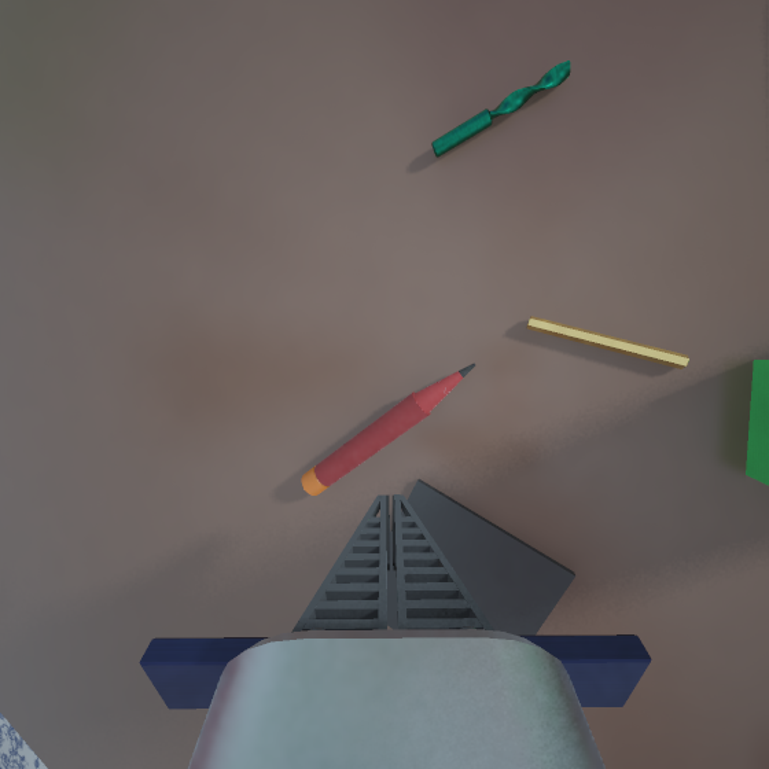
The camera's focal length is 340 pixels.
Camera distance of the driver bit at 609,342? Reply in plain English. Roughly 170 mm.
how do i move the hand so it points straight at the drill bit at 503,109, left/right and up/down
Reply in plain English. 59 mm to the right and 156 mm up.
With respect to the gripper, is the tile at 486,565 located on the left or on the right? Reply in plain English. Pretty sure it's right.
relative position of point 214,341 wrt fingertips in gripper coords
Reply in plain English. Go 132 mm to the left, 21 mm up and 138 mm forward.
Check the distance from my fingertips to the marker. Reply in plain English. Roughly 62 mm.
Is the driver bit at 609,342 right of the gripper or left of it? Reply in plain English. right
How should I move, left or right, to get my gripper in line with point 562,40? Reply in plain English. Right for point 562,40.
